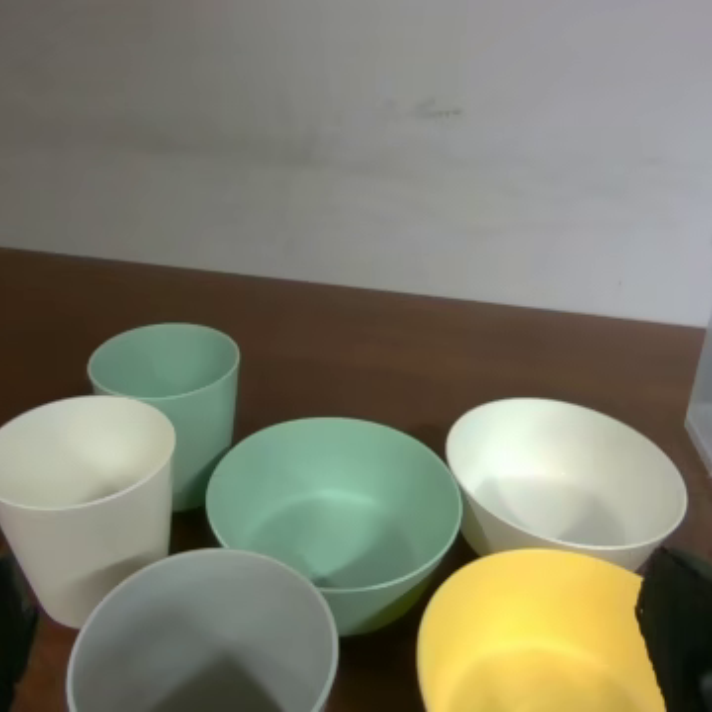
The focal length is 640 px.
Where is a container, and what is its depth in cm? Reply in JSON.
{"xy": [206, 635], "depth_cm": 22.7}
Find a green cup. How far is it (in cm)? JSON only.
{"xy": [333, 493], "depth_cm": 36.6}
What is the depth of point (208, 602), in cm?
22.1
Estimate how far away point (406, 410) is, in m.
0.458
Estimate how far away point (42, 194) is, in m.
0.664
